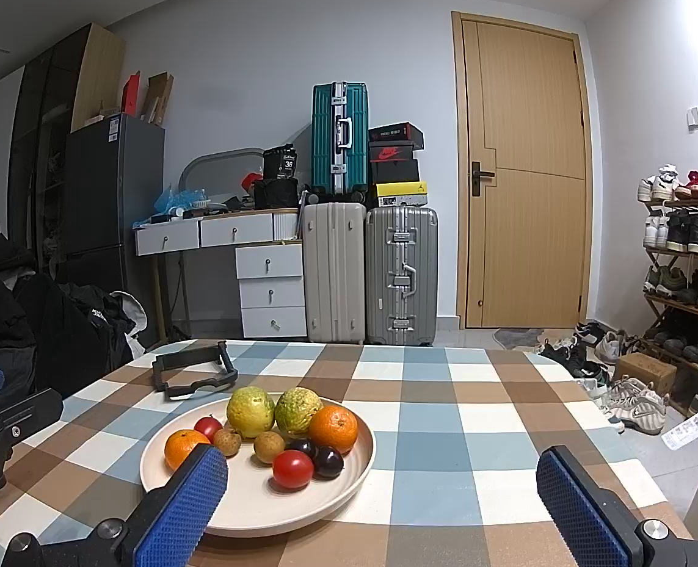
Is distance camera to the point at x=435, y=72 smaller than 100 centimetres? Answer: no
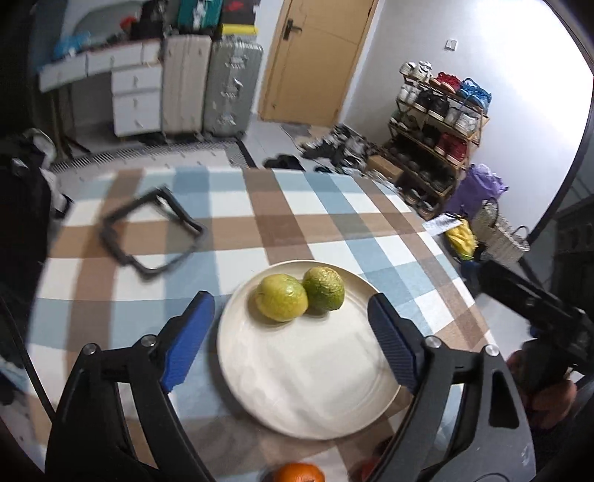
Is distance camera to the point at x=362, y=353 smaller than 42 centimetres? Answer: yes
